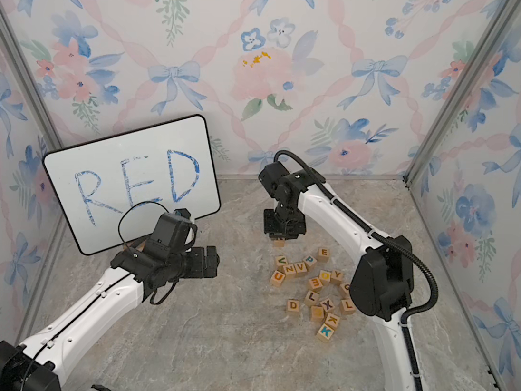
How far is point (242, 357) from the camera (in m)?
0.859
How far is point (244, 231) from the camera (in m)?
1.095
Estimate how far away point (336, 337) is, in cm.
89.2
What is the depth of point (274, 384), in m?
0.820
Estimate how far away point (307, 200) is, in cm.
68.8
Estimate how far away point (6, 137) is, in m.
0.912
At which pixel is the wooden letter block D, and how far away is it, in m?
(293, 304), 0.915 m
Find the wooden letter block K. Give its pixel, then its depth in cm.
(325, 332), 87.2 cm
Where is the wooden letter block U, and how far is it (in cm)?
(277, 278), 96.1 cm
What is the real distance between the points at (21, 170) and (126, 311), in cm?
64.3
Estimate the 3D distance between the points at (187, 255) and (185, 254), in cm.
0.5
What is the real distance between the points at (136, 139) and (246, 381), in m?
0.638
